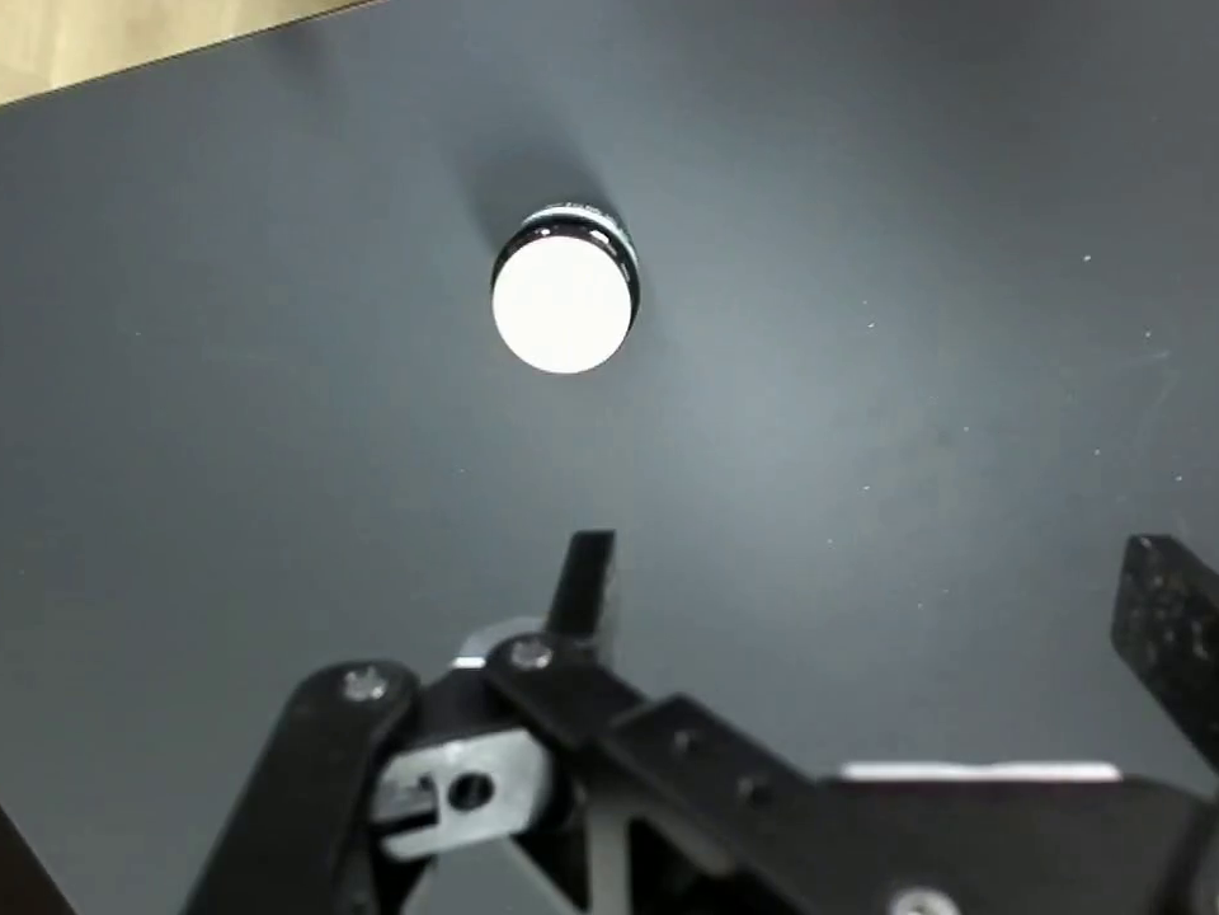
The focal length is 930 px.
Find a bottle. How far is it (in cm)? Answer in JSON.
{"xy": [563, 305], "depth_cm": 37.3}
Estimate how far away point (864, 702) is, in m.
0.593
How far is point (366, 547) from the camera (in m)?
0.527
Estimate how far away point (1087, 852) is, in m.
0.086
